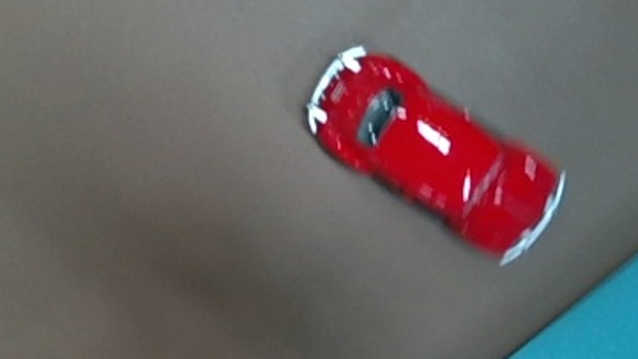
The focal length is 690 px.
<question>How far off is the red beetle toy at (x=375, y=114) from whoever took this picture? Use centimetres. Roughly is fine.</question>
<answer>About 27 cm</answer>
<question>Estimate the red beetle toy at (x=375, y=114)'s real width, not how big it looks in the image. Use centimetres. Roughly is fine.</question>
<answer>About 4 cm</answer>
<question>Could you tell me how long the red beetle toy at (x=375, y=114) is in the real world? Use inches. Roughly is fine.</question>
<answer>About 5 in</answer>
